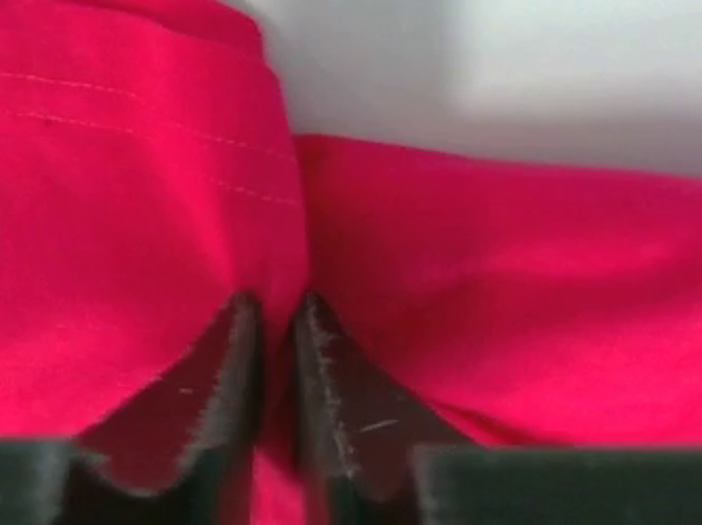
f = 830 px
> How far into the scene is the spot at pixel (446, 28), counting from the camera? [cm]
about 13.9 cm
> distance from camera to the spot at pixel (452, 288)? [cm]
about 15.9 cm
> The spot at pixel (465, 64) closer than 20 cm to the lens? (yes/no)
yes
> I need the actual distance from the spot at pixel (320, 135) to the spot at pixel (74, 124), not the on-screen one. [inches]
about 1.8 in
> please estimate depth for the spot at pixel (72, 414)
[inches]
about 6.3 in
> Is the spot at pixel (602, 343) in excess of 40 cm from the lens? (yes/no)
no
